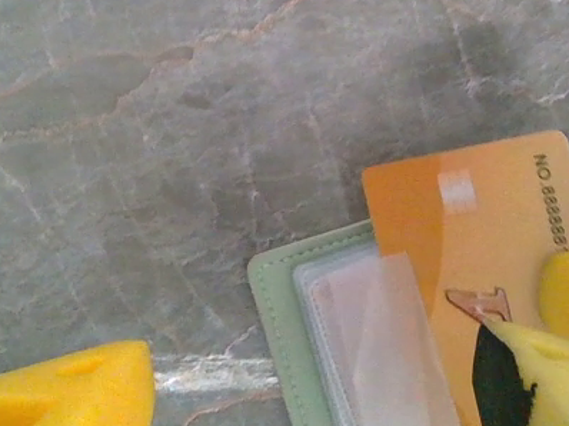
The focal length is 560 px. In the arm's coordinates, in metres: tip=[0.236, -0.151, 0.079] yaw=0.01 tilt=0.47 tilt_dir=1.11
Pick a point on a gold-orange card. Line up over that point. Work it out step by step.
Gold-orange card: pixel (476, 215)
Spot straight below the gripper: (260, 258)
Gap right in the image ≈ 0.046 m
Gap up in the image ≈ 0.016 m
Image right, in the arm's axes = (cos(yaw), sin(yaw)) = (cos(0.01), sin(0.01)) = (1.000, 0.010)
Image up, in the arm's axes = (-sin(yaw), cos(yaw)) = (-0.010, 1.000)
Move = gap right * image right + gap up * image up = 0.046 * (1.000, 0.010) + 0.016 * (-0.010, 1.000) = (0.046, 0.016) m
New position = tip + move = (0.236, -0.151) + (0.046, 0.016) = (0.282, -0.135) m
Distance to move = sqrt(0.046^2 + 0.016^2) = 0.049 m
Lined up to begin with (within 0.02 m)? 0.049 >= 0.02, so no
